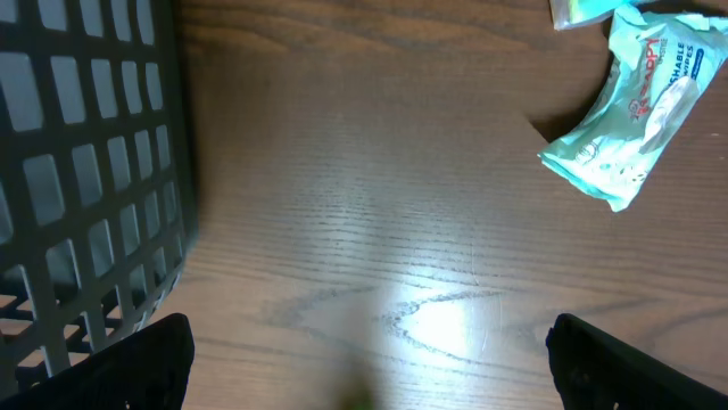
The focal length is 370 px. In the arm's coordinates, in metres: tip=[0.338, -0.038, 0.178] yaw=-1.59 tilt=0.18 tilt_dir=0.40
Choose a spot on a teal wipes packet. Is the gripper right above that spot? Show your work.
Teal wipes packet: pixel (668, 47)
Going straight down, the gripper lands at: (384, 177)
Gap right in the picture: about 0.152 m
Gap up in the picture: about 0.086 m
Picture right, in the arm's axes = (cos(yaw), sin(yaw)) = (cos(-1.59), sin(-1.59)) = (-0.019, -1.000)
Picture up, in the arm's axes = (-sin(yaw), cos(yaw)) = (1.000, -0.019)
Move = gap right * picture right + gap up * picture up = 0.152 * (-0.019, -1.000) + 0.086 * (1.000, -0.019) = (0.083, -0.154) m
Goal = tip + move = (0.338, -0.038) + (0.083, -0.154) = (0.421, -0.192) m
Length of the move = sqrt(0.083^2 + (-0.154)^2) = 0.175 m
Lined up (within 0.02 m)? 0.175 >= 0.02, so no
